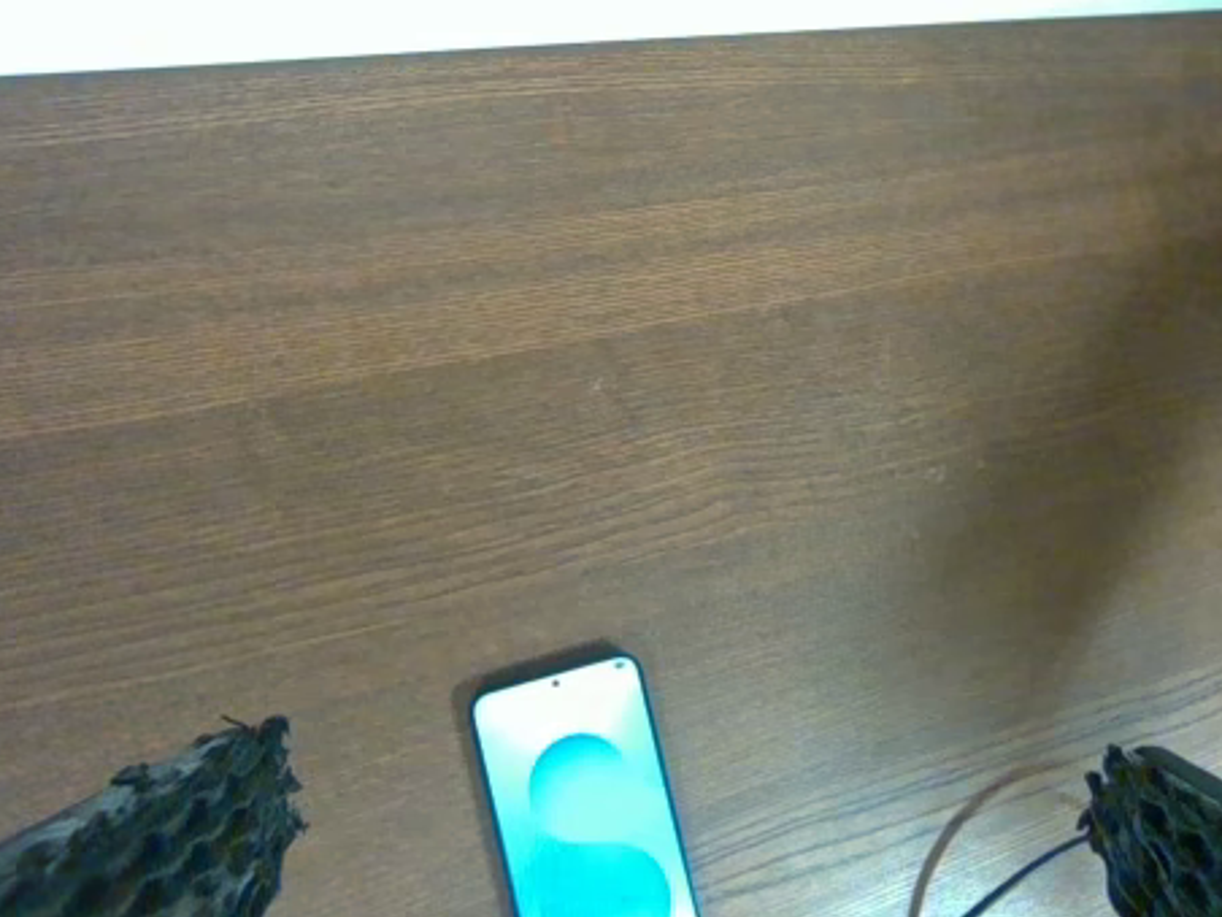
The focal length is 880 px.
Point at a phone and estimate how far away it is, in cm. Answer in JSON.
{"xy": [579, 793], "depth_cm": 37.5}
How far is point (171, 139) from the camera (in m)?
0.370
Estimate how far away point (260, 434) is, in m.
0.366
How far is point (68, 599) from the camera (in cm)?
33.7
